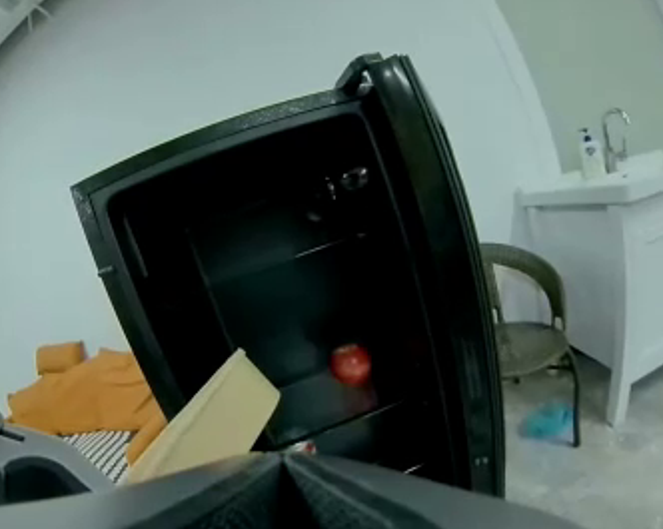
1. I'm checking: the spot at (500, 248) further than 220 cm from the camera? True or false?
false
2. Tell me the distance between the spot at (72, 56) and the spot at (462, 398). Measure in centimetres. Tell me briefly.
The 3D distance between the spot at (72, 56) and the spot at (462, 398) comes to 206.2 cm.
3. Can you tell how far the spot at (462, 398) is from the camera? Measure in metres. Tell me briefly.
The spot at (462, 398) is at a depth of 0.346 m.
